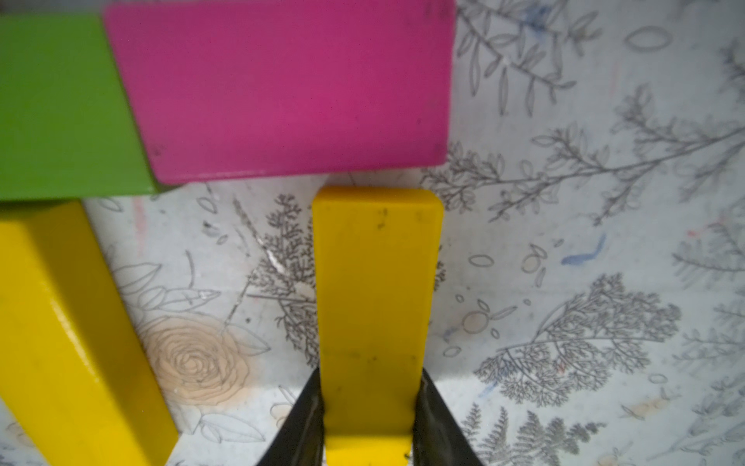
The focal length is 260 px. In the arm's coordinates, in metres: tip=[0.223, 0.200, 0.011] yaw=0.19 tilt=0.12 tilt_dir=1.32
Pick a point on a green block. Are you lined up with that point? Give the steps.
Green block: pixel (59, 109)
Going straight down, the gripper lands at: (370, 382)
Error right in the picture ≈ -0.058 m
Error up in the picture ≈ 0.084 m
Picture right, in the arm's axes = (cos(yaw), sin(yaw)) = (cos(0.19), sin(0.19)) = (0.982, 0.189)
Picture up, in the arm's axes = (-sin(yaw), cos(yaw)) = (-0.189, 0.982)
Move = error right * picture right + error up * picture up = -0.058 * (0.982, 0.189) + 0.084 * (-0.189, 0.982) = (-0.073, 0.072) m
Target = tip + move = (0.223, 0.200) + (-0.073, 0.072) = (0.150, 0.272) m
Length of the move = sqrt((-0.073)^2 + 0.072^2) = 0.103 m
Lined up (within 0.02 m)? 0.103 >= 0.02, so no
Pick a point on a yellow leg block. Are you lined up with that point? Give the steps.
Yellow leg block: pixel (375, 282)
Going straight down, the gripper lands at: (370, 382)
Error right in the picture ≈ 0.000 m
Error up in the picture ≈ 0.047 m
Picture right, in the arm's axes = (cos(yaw), sin(yaw)) = (cos(0.19), sin(0.19)) = (0.982, 0.189)
Picture up, in the arm's axes = (-sin(yaw), cos(yaw)) = (-0.189, 0.982)
Move = error right * picture right + error up * picture up = 0.000 * (0.982, 0.189) + 0.047 * (-0.189, 0.982) = (-0.009, 0.046) m
Target = tip + move = (0.223, 0.200) + (-0.009, 0.046) = (0.214, 0.246) m
Length of the move = sqrt((-0.009)^2 + 0.046^2) = 0.047 m
Lined up (within 0.02 m)? 0.047 >= 0.02, so no
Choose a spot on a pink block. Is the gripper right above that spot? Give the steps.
Pink block: pixel (281, 89)
Going straight down, the gripper lands at: (370, 382)
Error right in the picture ≈ -0.018 m
Error up in the picture ≈ 0.087 m
Picture right, in the arm's axes = (cos(yaw), sin(yaw)) = (cos(0.19), sin(0.19)) = (0.982, 0.189)
Picture up, in the arm's axes = (-sin(yaw), cos(yaw)) = (-0.189, 0.982)
Move = error right * picture right + error up * picture up = -0.018 * (0.982, 0.189) + 0.087 * (-0.189, 0.982) = (-0.034, 0.082) m
Target = tip + move = (0.223, 0.200) + (-0.034, 0.082) = (0.189, 0.282) m
Length of the move = sqrt((-0.034)^2 + 0.082^2) = 0.089 m
Lined up (within 0.02 m)? 0.089 >= 0.02, so no
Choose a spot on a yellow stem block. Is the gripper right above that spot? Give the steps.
Yellow stem block: pixel (68, 331)
Going straight down, the gripper lands at: (370, 382)
Error right in the picture ≈ -0.078 m
Error up in the picture ≈ 0.035 m
Picture right, in the arm's axes = (cos(yaw), sin(yaw)) = (cos(0.19), sin(0.19)) = (0.982, 0.189)
Picture up, in the arm's axes = (-sin(yaw), cos(yaw)) = (-0.189, 0.982)
Move = error right * picture right + error up * picture up = -0.078 * (0.982, 0.189) + 0.035 * (-0.189, 0.982) = (-0.083, 0.020) m
Target = tip + move = (0.223, 0.200) + (-0.083, 0.020) = (0.140, 0.220) m
Length of the move = sqrt((-0.083)^2 + 0.020^2) = 0.085 m
Lined up (within 0.02 m)? 0.085 >= 0.02, so no
